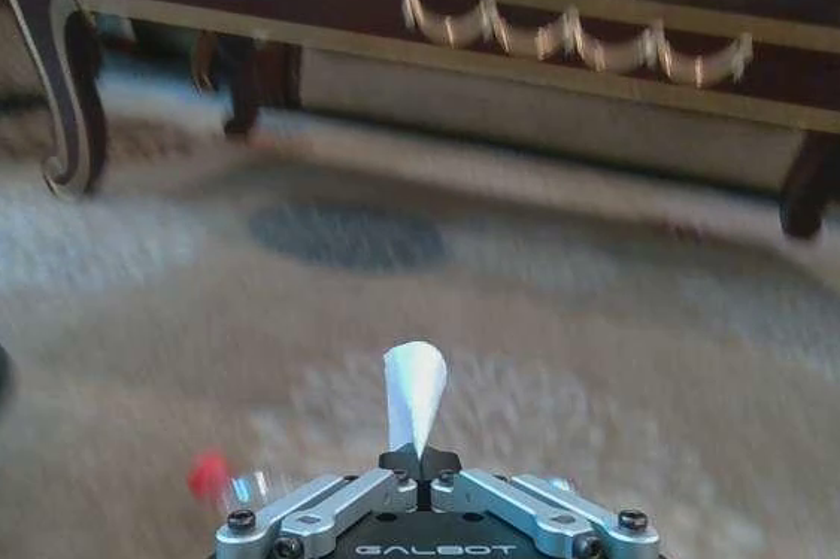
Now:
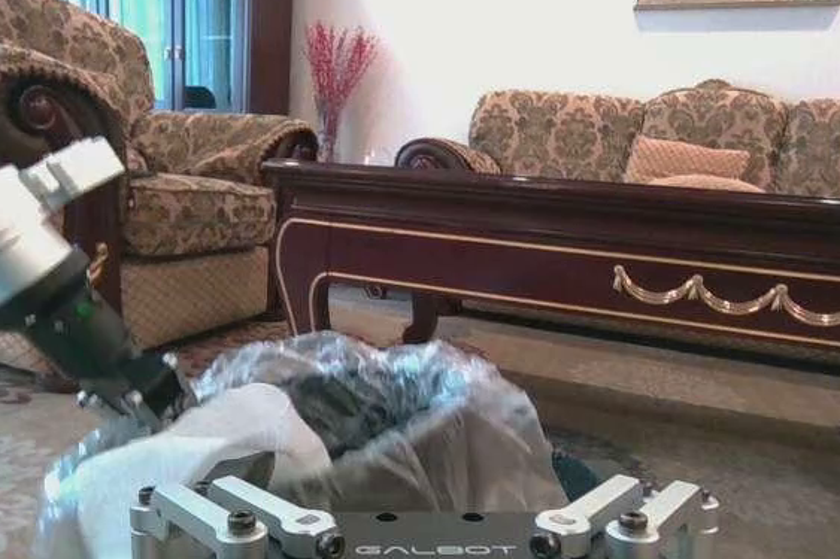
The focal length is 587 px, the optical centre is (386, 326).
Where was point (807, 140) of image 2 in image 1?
out of view
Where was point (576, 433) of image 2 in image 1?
[382, 211]
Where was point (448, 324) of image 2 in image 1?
[280, 119]
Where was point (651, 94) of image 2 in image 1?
out of view
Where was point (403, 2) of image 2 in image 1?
out of view
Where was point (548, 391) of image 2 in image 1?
[369, 177]
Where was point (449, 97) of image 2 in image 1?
out of view
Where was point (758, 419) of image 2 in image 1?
[570, 205]
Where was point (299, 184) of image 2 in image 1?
out of view
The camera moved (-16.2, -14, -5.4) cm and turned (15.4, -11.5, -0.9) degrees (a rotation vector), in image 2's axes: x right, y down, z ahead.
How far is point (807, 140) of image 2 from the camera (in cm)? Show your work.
Same point in image 1: out of view, so can't triangulate
Estimated depth: about 226.6 cm
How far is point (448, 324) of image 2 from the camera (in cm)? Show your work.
Same point in image 1: (280, 119)
Lens distortion: small
With the camera's turn undone = (280, 119) rotated by (-15.4, 11.5, 0.9) degrees = (404, 286)
Shift in x = 404 - 448 = -44 px
Pixels from centre = 404 - 386 = 18 px
Depth = (focal length * move right - pixels from centre * move ahead) / shift = (587 * (-16.2) - 18 * (-5.4)) / (-44) = (-9509.4 - (-97.2)) / (-44) = -9412.2 / (-44) = 213.9 cm
